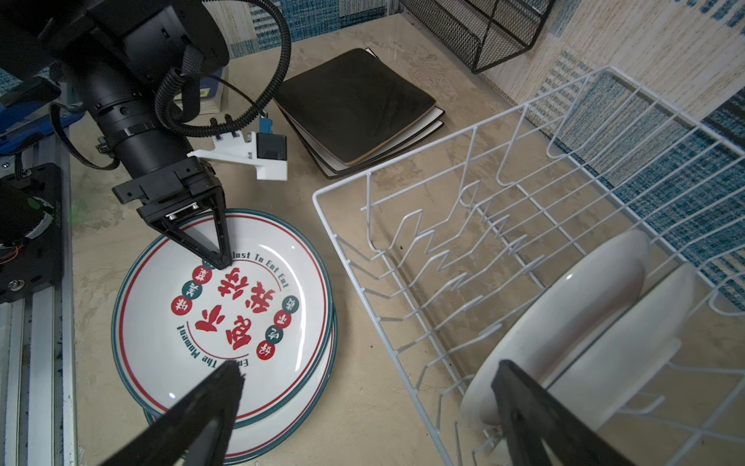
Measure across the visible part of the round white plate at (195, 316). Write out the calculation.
Real size ≈ 21.3 cm
Edge pixels: (116, 300), (330, 330)
Size in the image = sqrt((330 - 116)^2 + (330 - 300)^2) = 216 px
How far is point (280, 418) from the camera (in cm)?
25.1
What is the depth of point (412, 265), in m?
0.344
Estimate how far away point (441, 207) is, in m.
0.386
